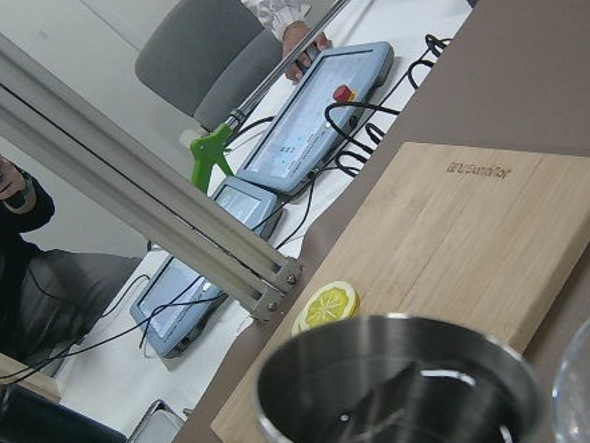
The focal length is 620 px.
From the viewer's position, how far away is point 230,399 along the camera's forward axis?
1.843 feet

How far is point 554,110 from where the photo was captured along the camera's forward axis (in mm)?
510

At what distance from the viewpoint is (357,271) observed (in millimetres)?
543

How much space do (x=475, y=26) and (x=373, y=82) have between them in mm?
301

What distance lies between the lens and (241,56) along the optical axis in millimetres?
2133

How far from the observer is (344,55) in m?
1.10

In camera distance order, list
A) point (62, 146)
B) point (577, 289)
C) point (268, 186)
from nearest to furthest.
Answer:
1. point (577, 289)
2. point (62, 146)
3. point (268, 186)

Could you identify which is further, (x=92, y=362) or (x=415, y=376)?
(x=92, y=362)

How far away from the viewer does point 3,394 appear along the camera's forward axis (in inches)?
32.17

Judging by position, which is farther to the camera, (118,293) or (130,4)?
(130,4)

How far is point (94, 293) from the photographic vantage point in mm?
1357

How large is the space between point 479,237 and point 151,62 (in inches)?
70.89

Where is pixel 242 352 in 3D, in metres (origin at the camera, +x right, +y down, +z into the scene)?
(-0.052, 0.131, 0.621)

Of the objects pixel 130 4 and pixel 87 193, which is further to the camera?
pixel 130 4

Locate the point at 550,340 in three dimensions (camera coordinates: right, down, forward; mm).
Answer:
(162, 76, 384)

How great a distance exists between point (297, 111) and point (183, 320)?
16.46 inches

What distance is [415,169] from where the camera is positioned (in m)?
0.57

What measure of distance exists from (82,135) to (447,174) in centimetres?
30.4

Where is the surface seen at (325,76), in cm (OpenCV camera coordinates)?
(5.5, -25.5, 110.3)

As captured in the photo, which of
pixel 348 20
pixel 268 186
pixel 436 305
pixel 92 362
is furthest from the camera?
pixel 348 20

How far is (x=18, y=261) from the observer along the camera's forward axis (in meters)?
1.51

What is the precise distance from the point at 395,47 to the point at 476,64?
1.405ft

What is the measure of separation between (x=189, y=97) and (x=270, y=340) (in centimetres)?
169.3
